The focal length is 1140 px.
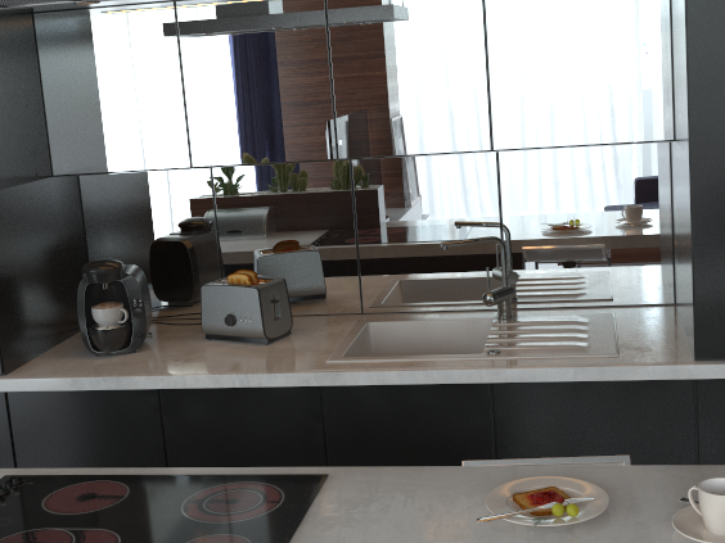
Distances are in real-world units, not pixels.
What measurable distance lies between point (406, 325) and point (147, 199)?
1034mm

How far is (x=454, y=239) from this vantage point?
384 cm

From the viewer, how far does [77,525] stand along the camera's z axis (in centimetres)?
231

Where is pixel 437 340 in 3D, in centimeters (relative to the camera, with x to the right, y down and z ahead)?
(25, 23, 377)

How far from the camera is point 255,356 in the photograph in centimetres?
351

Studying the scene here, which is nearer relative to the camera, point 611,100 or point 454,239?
point 611,100

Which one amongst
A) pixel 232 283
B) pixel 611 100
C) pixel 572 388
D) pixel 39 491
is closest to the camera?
pixel 39 491

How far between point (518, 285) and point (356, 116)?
2.62ft

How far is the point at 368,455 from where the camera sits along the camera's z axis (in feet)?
10.9

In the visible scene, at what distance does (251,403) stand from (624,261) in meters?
1.32

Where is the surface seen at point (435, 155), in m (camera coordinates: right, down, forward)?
(0.24, -0.39, 3.79)

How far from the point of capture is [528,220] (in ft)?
12.4

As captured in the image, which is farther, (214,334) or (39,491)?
(214,334)

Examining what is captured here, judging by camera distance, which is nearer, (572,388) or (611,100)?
(572,388)

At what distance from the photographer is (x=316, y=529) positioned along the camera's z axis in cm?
220

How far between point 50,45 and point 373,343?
1.46 metres

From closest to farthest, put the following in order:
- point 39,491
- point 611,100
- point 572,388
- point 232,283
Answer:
point 39,491 < point 572,388 < point 611,100 < point 232,283

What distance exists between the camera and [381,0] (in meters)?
3.53

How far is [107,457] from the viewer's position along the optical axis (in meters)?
3.49

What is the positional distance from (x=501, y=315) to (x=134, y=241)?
134 centimetres

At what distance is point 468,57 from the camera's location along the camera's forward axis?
3.51 metres

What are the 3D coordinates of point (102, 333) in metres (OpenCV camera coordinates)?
(-0.82, 0.19, 3.59)

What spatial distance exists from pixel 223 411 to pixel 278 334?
1.25 ft
